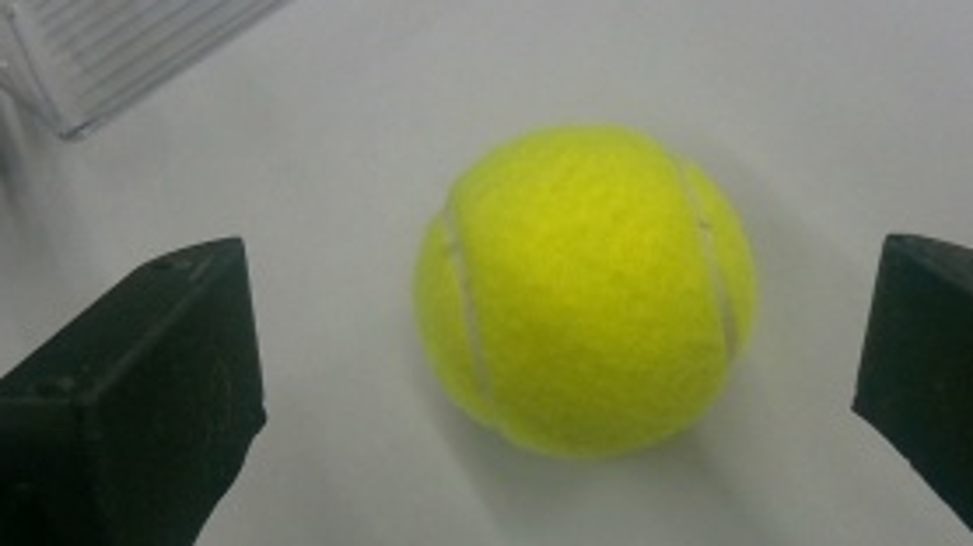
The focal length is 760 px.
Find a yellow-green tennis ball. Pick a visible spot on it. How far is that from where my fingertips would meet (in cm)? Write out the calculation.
Where the fingertips would meet: pixel (566, 338), depth ≈ 11.2 cm
Yellow-green tennis ball: pixel (586, 267), depth ≈ 12.4 cm
Ahead = object depth - fingertip depth = 12.4 - 11.2 = 1.2 cm
Right of the fingertips ≈ 0.4 cm
Down from the fingertips ≈ -1.1 cm
Distance = sqrt(ahead^2 + right^2 + down^2) = sqrt(1.2^2 + 0.4^2 + (-1.1)^2) = 1.7 cm
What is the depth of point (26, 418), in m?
0.064
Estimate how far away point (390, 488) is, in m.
0.181
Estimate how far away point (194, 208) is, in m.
0.236
